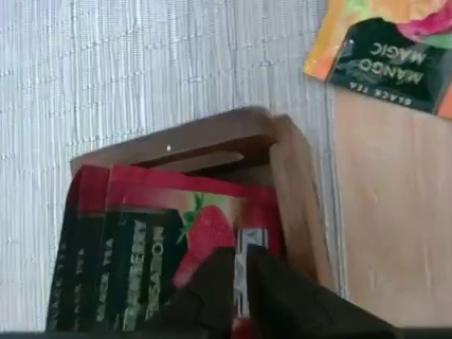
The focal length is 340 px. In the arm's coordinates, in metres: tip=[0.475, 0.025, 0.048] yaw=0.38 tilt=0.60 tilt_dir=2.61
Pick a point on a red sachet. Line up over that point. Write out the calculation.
Red sachet: at (181, 228)
Where the gripper would land: (268, 247)
Error right in the image ≈ -0.015 m
Error up in the image ≈ 0.008 m
Image right, in the arm's axes = (cos(yaw), sin(yaw)) = (cos(0.38), sin(0.38)) = (0.929, 0.371)
Image up, in the arm's axes = (-sin(yaw), cos(yaw)) = (-0.371, 0.929)
Move = error right × image right + error up × image up = -0.015 × (0.929, 0.371) + 0.008 × (-0.371, 0.929) = (-0.017, 0.002) m
Goal = tip + move = (0.475, 0.025) + (-0.017, 0.002) = (0.458, 0.027) m
Distance to move = √((-0.017)² + 0.002²) = 0.017 m
Lined up before the move (within 0.02 m)? 0.017 < 0.02, so yes
